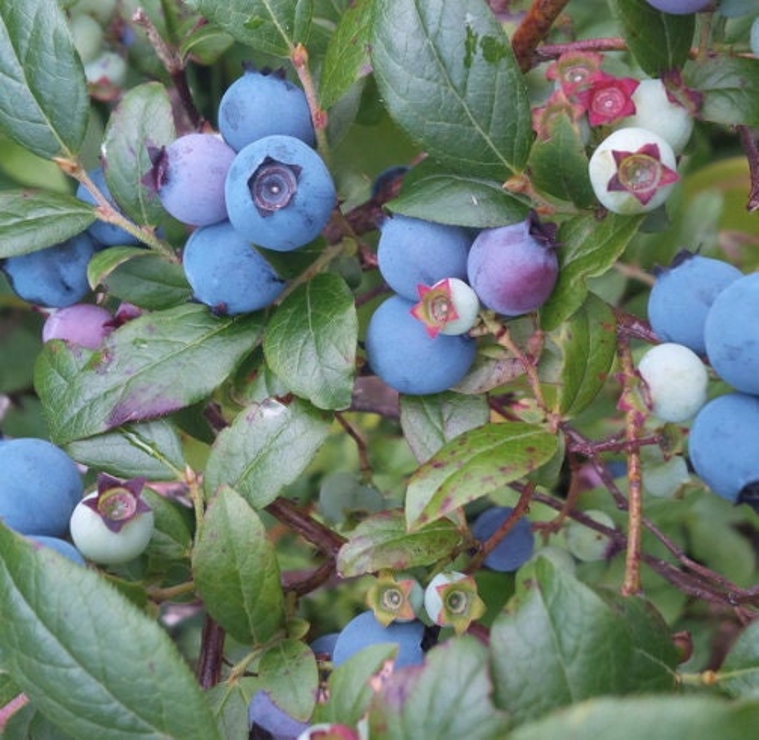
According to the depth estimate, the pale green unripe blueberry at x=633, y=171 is 15.0 cm from the camera.
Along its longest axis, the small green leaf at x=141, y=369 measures 2.4 cm.
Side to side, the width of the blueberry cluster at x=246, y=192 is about 1.9 cm.
